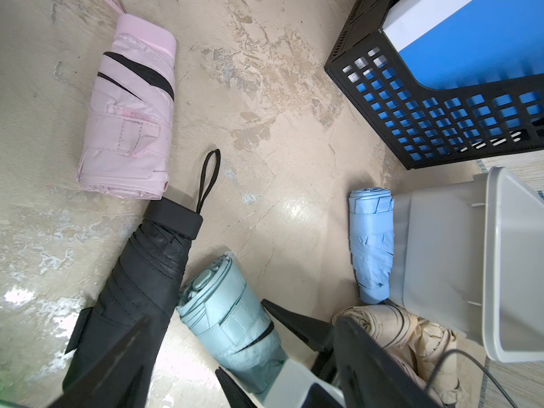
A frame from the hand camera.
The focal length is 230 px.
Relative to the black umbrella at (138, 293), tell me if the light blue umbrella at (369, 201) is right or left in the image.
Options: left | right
right
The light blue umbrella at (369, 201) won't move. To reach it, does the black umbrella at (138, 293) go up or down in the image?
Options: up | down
up
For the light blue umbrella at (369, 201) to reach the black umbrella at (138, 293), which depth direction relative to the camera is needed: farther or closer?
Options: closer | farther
closer
